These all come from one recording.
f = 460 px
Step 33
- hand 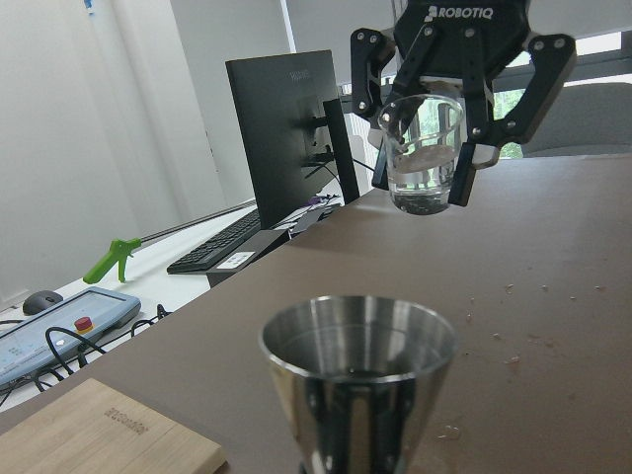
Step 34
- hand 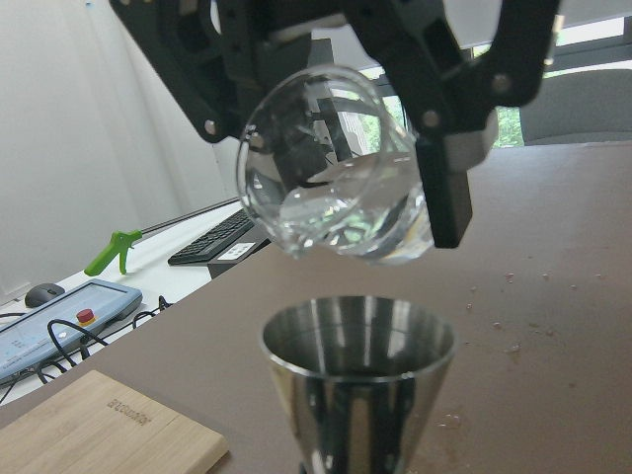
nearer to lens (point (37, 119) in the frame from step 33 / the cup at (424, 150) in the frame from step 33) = The cup at (424, 150) in the frame from step 33
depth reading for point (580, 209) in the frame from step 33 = 0.8 m
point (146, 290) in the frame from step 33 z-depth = 1.1 m
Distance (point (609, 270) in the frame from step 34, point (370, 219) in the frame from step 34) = 0.5 m
